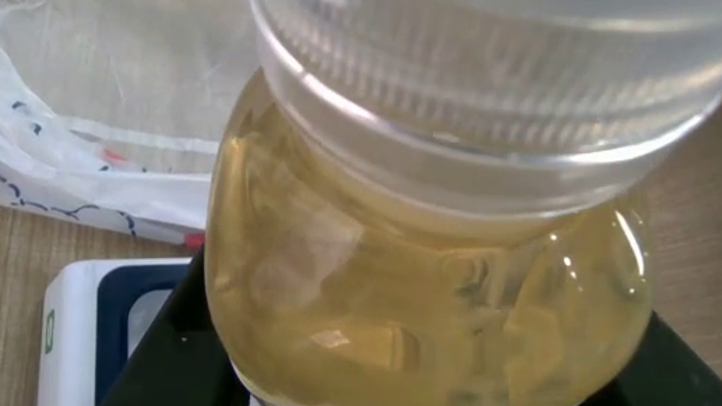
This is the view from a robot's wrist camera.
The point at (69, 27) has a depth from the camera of 28 centimetres.
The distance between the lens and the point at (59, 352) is 17 centimetres.
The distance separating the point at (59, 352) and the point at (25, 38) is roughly 20 centimetres.
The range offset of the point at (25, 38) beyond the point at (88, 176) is 7 centimetres.
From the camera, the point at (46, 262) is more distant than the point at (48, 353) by 3 centimetres.
